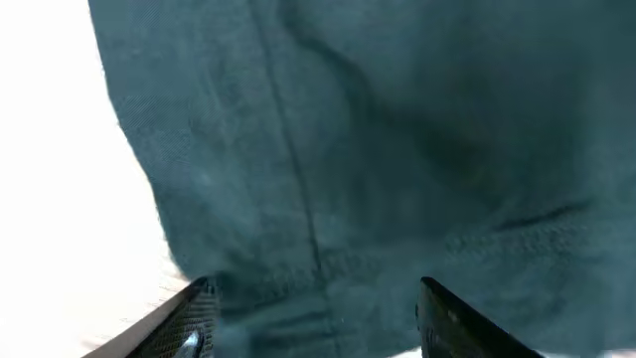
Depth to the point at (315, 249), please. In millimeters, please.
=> 131mm
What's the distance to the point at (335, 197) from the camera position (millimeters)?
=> 123mm
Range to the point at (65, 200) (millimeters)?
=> 120mm
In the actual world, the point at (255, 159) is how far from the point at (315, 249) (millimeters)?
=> 44mm
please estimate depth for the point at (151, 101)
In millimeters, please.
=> 107mm
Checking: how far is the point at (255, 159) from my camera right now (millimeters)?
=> 115mm
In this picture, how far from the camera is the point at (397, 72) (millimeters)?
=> 107mm
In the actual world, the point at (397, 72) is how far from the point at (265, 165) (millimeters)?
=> 55mm
